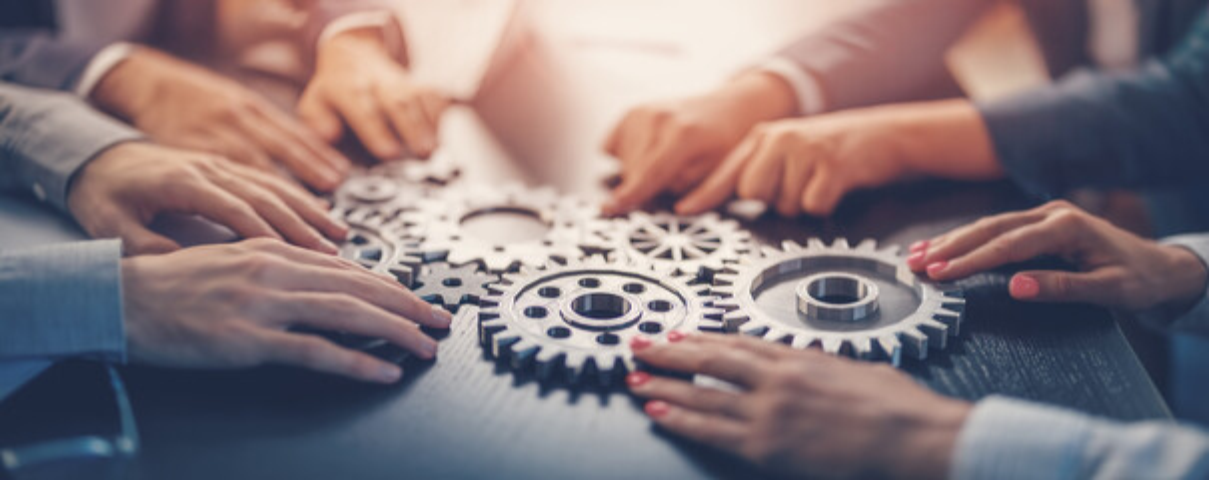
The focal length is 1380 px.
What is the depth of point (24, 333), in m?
0.684
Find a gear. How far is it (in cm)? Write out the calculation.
Position in the image: (838, 301)
Endpoints: (716, 287), (962, 315)
Size in the image = √((962 − 716)² + (315 − 287)²) = 248 px
True size ≈ 13.5 cm
Depth = focal length × true size ÷ size in the image = 1380 × 13.5 ÷ 248 = 75.1 cm
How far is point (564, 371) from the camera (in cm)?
69.5
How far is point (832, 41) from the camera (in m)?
1.071
